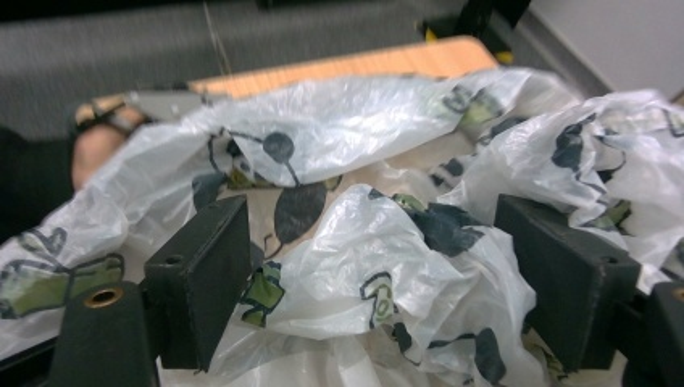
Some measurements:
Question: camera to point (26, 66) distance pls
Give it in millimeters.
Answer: Approximately 1283 mm

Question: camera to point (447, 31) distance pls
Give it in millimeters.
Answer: Approximately 1519 mm

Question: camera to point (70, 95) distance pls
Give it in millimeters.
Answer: Approximately 1232 mm

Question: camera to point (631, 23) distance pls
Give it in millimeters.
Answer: Approximately 1216 mm

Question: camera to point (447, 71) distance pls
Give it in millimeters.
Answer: Approximately 531 mm

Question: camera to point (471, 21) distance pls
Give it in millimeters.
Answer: Approximately 1441 mm

